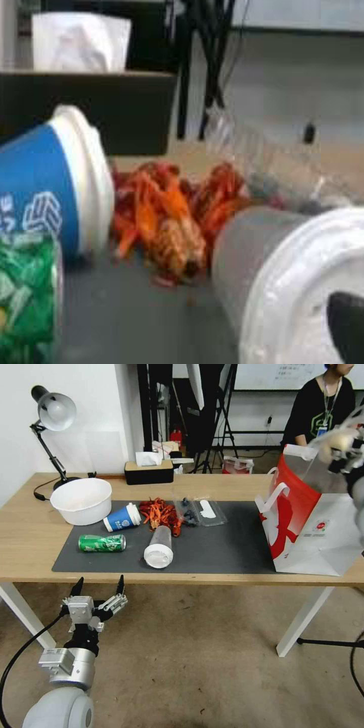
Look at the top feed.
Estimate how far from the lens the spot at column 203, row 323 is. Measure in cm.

38.2

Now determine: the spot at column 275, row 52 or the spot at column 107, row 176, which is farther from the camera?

spot at column 275, row 52

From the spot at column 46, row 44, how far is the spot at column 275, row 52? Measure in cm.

230.8

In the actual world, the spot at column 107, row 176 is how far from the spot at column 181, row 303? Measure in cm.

8.4

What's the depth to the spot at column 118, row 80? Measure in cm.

72.9

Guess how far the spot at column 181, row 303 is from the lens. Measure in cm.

40.2

